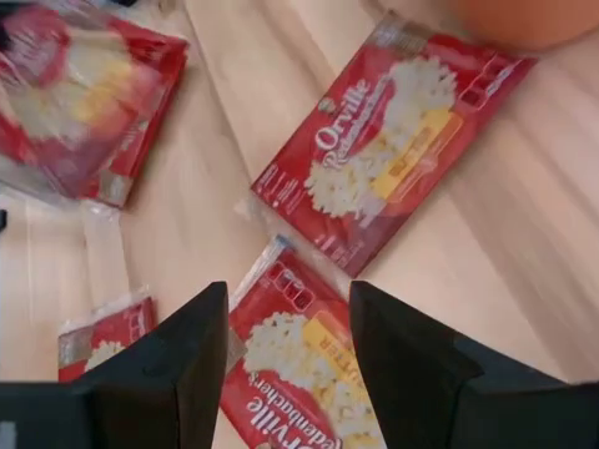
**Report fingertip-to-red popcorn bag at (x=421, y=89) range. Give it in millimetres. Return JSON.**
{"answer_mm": 194}

